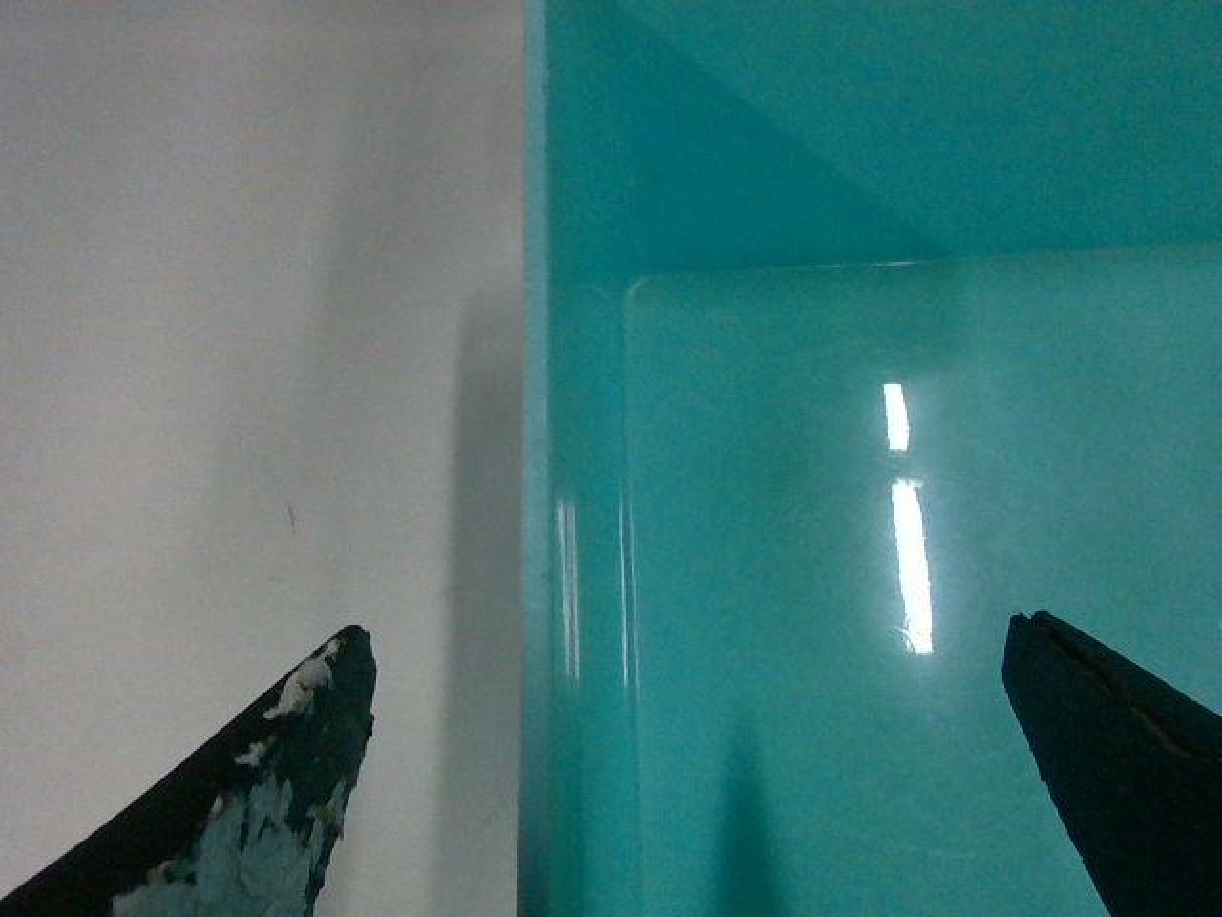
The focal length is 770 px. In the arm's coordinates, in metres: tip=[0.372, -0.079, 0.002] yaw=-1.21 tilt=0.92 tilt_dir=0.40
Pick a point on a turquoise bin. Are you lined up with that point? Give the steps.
Turquoise bin: pixel (875, 258)
Going straight down, the gripper lands at: (689, 709)
Gap right in the picture: about 0.059 m
Gap up in the picture: about 0.121 m
Picture right, in the arm's axes = (cos(yaw), sin(yaw)) = (cos(-1.21), sin(-1.21)) = (0.353, -0.936)
Picture up, in the arm's axes = (-sin(yaw), cos(yaw)) = (0.936, 0.353)
Move = gap right * picture right + gap up * picture up = 0.059 * (0.353, -0.936) + 0.121 * (0.936, 0.353) = (0.134, -0.013) m
Goal = tip + move = (0.372, -0.079) + (0.134, -0.013) = (0.506, -0.092) m
Distance to move = sqrt(0.134^2 + (-0.013)^2) = 0.135 m
Lined up (within 0.02 m)? 0.135 >= 0.02, so no
